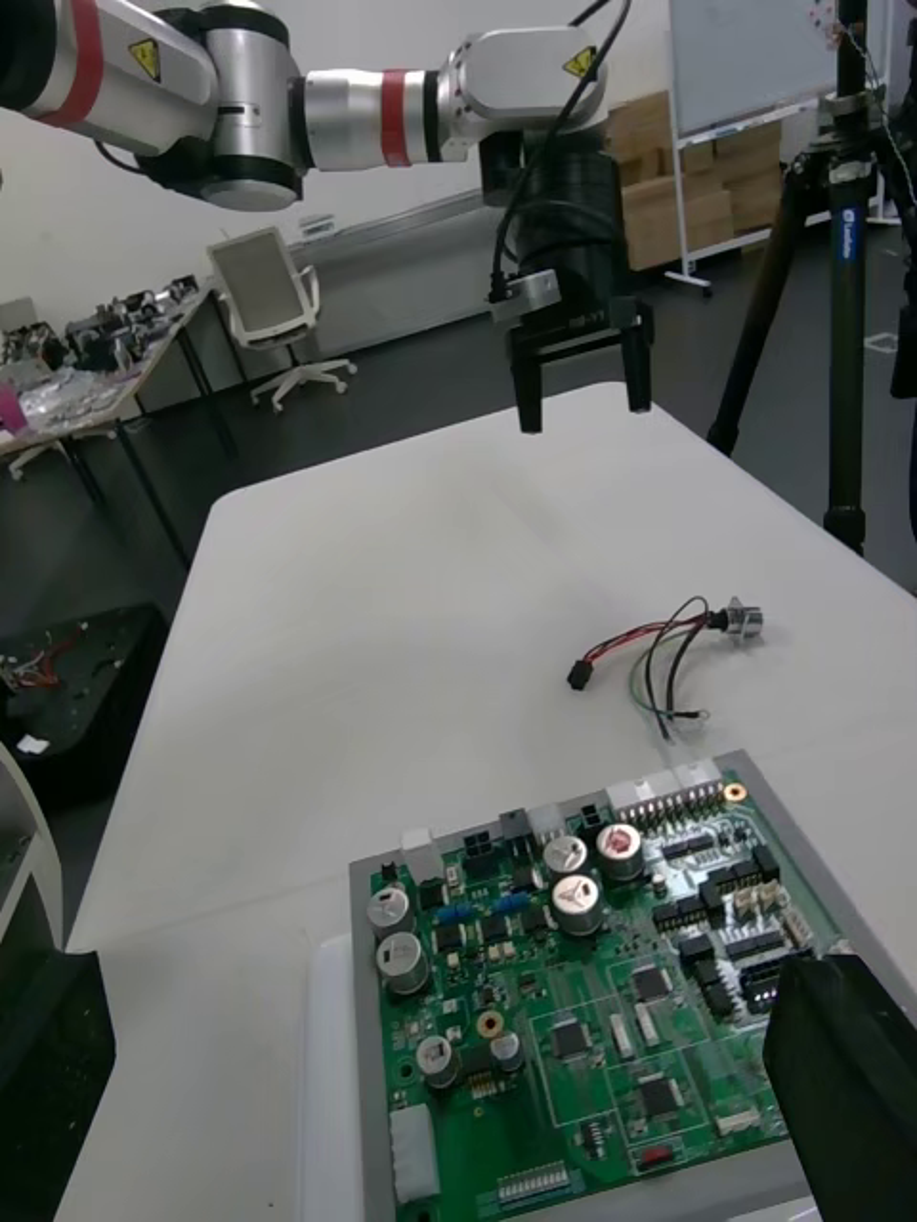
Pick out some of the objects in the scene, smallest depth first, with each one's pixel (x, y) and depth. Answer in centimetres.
green circuit board: [549, 1066]; 25.7 cm
connector with colored wires: [738, 621]; 63.0 cm
desk: [365, 648]; 76.8 cm
black tripod: [841, 165]; 91.7 cm
desk: [119, 394]; 237.3 cm
whiteboard: [732, 60]; 395.7 cm
office chair: [272, 304]; 406.0 cm
cardboard box: [698, 159]; 432.0 cm
cardboard box: [765, 138]; 432.7 cm
cardboard box: [640, 126]; 433.4 cm
cardboard box: [732, 172]; 438.1 cm
cardboard box: [694, 186]; 438.8 cm
cardboard box: [650, 209]; 444.2 cm
cardboard box: [755, 201]; 448.5 cm
cardboard box: [709, 218]; 448.5 cm

